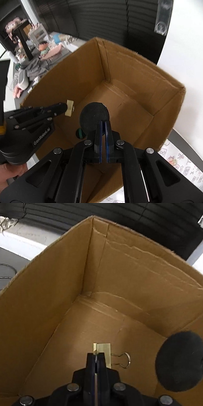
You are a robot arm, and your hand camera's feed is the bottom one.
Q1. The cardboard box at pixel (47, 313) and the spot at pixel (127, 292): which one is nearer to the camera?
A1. the cardboard box at pixel (47, 313)

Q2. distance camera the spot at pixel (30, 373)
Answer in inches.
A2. 10.0 in

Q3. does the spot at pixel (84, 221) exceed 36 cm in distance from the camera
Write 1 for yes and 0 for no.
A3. 0

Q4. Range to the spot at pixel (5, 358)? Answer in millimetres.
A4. 148 mm

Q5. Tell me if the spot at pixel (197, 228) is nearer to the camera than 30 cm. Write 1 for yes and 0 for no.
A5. 1

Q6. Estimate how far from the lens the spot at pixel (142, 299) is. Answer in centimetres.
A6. 31.1 cm

